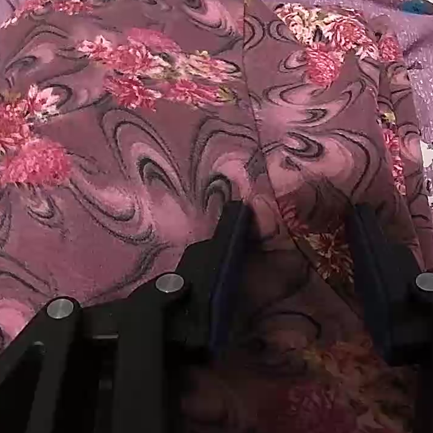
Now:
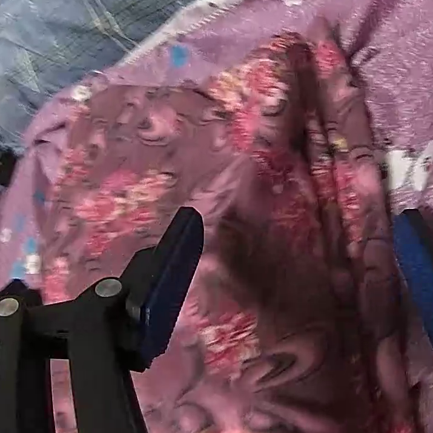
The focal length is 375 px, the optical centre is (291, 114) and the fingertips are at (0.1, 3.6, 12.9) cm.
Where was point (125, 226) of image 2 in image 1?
[175, 92]
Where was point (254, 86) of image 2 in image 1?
[342, 34]
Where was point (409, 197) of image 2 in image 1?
out of view
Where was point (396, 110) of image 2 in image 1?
[426, 113]
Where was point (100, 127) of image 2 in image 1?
out of view
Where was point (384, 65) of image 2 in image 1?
[426, 78]
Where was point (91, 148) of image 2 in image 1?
out of view
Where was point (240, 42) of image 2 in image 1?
out of view
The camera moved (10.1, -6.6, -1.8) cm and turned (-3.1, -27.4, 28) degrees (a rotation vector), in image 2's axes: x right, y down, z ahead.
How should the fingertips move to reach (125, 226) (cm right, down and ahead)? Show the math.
In image 1: (175, 92)
Lens distortion: large, but it mostly cancels out here
With the camera's turn undone = (175, 92) rotated by (3.1, 27.4, -28) degrees = (350, 86)
Shift in x = 350 - 125 = 225 px
Pixels from centre = 350 - 291 = 59 px
Depth = (focal length * move right - pixels from centre * move ahead) / shift = (375 * 10.1 - 59 * (-1.8)) / 225 = (3787.5 - (-106.2)) / 225 = 3893.7 / 225 = 17.3 cm
Right of the camera ~ -8.5 cm
Down from the camera ~ 5.8 cm
From the fingertips = (right, down, depth) - fingertips = (-8.5, 5.8, 17.3) - (0.1, 3.6, 12.9) = (-8.6, 2.2, 4.4) cm
Would the fingertips close on that exact spot? no
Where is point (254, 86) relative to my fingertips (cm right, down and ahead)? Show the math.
In image 1: (342, 34)
Lens distortion: small
With the camera's turn undone = (342, 34) rotated by (3.1, 27.4, -28) degrees = (485, -69)
Shift in x = 485 - 254 = 231 px
Pixels from centre = 485 - 291 = 194 px
Depth = (focal length * move right - pixels from centre * move ahead) / shift = (375 * 10.1 - 194 * (-1.8)) / 231 = (3787.5 - (-349.2)) / 231 = 4136.7 / 231 = 17.9 cm
Right of the camera = (x - centre x) * depth / focal length = (254 - 291) * 17.9 / 375 = -1.8 cm
Down from the camera = (y - centre y) * depth / focal length = (86 - 114) * 17.9 / 375 = -1.3 cm
From the fingertips = (right, down, depth) - fingertips = (-1.8, -1.3, 17.9) - (0.1, 3.6, 12.9) = (-1.9, -4.9, 5.0) cm
Would the fingertips close on that exact spot? no
